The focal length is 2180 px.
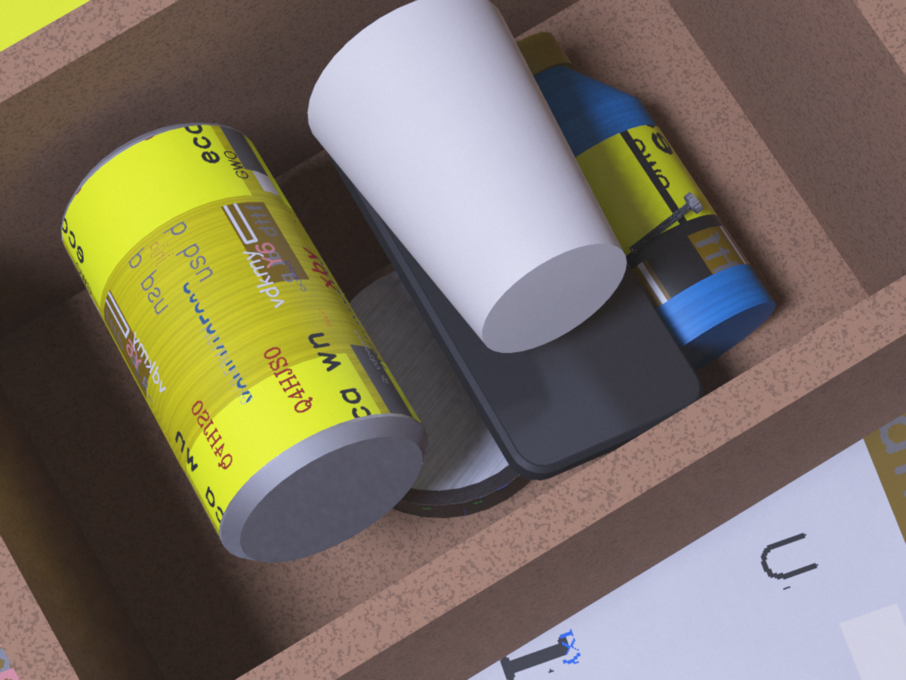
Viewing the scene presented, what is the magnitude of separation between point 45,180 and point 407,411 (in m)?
0.14

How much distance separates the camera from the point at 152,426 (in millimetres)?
754

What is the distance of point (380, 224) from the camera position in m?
0.68

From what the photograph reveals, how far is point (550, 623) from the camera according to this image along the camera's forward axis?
0.72 m

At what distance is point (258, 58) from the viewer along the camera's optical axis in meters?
0.68

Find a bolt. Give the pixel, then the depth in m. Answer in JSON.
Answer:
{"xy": [669, 221], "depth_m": 0.701}

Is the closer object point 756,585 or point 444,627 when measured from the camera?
point 444,627

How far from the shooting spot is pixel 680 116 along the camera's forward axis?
771 millimetres

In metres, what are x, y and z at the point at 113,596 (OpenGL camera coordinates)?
(-0.113, -0.086, -0.728)

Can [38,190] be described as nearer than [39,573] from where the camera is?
No

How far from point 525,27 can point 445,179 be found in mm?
174

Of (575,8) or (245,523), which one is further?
(575,8)

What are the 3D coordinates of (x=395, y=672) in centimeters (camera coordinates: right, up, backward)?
(-1.6, -9.4, -61.4)

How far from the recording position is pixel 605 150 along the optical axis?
0.71 meters

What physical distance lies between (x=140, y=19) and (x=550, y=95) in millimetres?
166

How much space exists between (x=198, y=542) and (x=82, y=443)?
0.178ft

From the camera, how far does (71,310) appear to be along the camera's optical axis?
2.514ft

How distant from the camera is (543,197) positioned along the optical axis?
614mm
